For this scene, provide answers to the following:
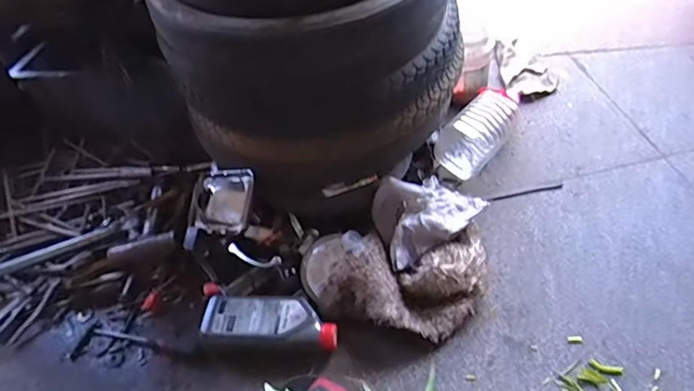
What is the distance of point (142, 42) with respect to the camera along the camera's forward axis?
3.814 ft

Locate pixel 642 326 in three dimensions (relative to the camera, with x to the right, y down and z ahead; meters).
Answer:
(0.523, 0.232, 0.868)

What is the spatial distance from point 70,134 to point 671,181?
1.411m

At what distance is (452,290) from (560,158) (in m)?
0.498

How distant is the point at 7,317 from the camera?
1.038 metres

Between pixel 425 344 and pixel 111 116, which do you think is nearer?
pixel 425 344

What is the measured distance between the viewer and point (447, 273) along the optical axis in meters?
0.891

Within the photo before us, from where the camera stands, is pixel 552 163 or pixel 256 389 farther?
pixel 552 163

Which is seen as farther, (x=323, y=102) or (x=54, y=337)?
(x=54, y=337)

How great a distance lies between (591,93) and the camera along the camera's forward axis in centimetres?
130.8

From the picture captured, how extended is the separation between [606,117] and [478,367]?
763 millimetres

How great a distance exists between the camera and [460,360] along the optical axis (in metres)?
0.871

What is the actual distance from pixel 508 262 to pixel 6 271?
3.277 feet

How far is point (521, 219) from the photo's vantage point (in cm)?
105.9

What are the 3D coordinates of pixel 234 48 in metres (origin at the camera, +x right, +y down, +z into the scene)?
(-0.160, -0.211, 0.745)

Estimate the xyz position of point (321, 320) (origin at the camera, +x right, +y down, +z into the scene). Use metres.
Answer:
(-0.045, 0.226, 0.928)

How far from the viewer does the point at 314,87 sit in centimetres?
78.6

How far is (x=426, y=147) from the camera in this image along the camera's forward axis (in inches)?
44.47

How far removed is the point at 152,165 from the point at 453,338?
746 millimetres

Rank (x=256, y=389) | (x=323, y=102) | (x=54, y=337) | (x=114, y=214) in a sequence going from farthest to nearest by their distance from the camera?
1. (x=114, y=214)
2. (x=54, y=337)
3. (x=256, y=389)
4. (x=323, y=102)

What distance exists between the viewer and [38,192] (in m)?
1.199

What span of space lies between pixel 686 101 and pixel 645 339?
0.686m

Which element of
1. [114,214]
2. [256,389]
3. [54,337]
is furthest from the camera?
[114,214]
